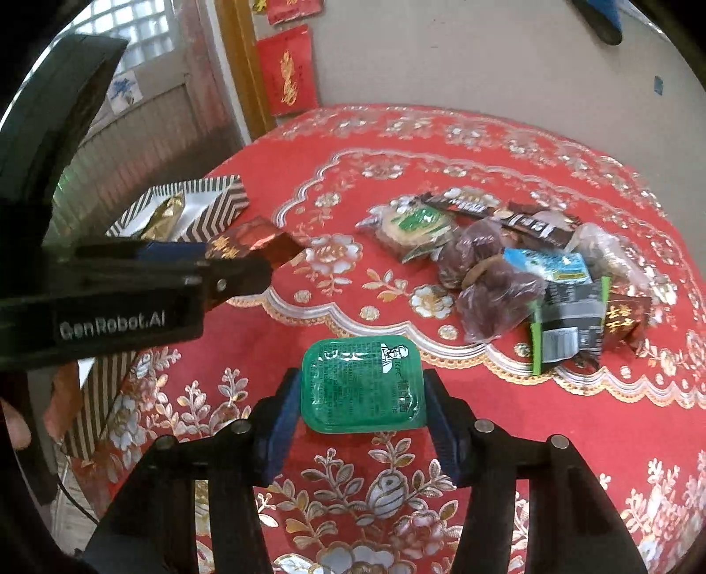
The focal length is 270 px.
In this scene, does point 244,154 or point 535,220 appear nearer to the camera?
point 535,220

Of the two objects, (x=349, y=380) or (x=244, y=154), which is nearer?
(x=349, y=380)

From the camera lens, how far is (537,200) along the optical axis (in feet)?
0.798

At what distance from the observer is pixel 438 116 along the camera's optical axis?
0.434m

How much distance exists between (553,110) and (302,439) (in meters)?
0.720

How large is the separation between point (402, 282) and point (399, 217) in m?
0.052

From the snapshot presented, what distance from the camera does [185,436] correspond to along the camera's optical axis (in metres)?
0.135

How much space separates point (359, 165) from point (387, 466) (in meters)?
0.316

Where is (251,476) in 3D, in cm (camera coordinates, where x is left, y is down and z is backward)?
(3.0, 4.7, -5.9)

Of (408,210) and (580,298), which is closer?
(580,298)

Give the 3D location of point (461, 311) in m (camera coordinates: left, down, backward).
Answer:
(-0.063, 0.005, -0.159)

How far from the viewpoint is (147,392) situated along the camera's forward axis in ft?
0.506

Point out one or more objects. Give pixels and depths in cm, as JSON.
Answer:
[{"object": "green sauce tub", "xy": [358, 375], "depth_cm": 11.2}]

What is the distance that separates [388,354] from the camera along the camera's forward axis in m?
0.116

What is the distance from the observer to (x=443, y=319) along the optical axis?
0.170 meters

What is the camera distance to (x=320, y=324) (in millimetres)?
177

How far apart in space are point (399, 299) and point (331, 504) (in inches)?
5.31

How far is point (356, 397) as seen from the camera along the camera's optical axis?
10.7cm
